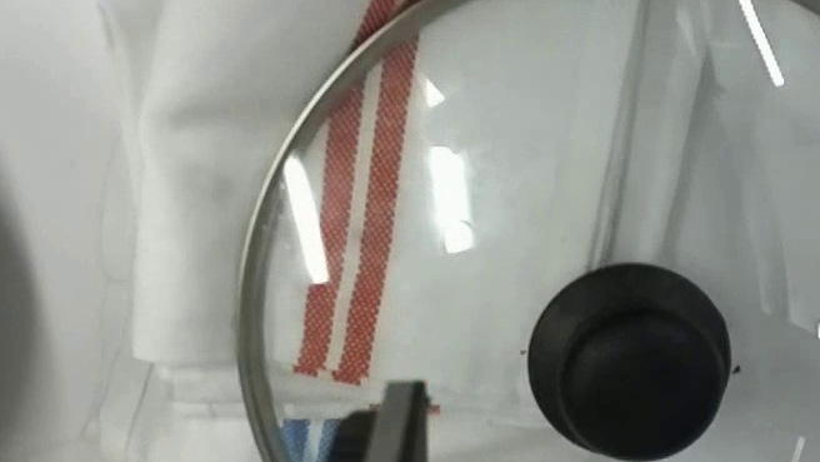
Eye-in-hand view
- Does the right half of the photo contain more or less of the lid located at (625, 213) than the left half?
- More
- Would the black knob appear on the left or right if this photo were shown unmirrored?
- Right
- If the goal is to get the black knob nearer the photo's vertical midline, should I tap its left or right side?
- Right
